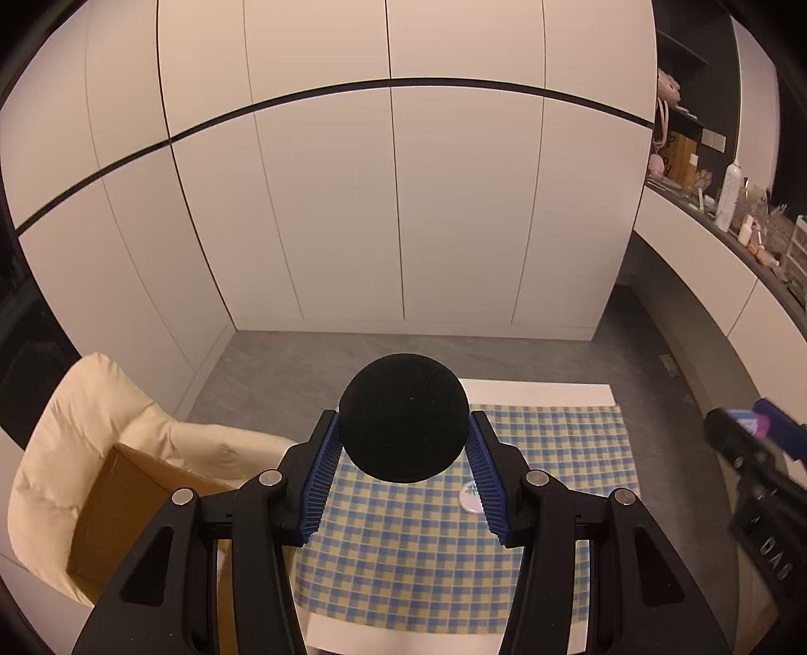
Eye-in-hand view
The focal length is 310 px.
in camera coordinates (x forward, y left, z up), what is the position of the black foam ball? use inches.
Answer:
4.5, 0.0, -1.0
